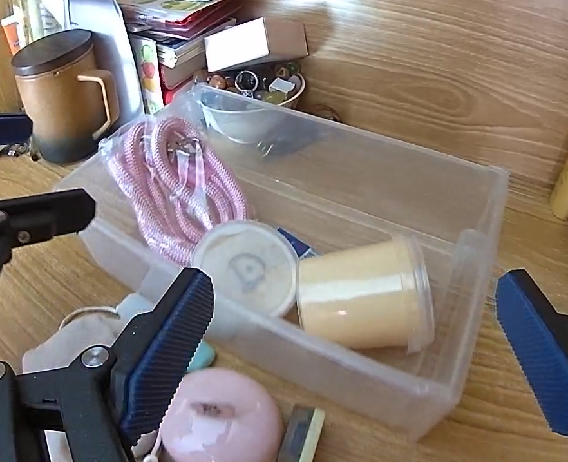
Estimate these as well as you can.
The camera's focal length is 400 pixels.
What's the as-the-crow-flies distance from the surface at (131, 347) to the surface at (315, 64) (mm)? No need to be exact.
354 mm
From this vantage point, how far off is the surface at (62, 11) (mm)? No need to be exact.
253 mm
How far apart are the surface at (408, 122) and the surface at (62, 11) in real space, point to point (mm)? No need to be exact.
335 mm
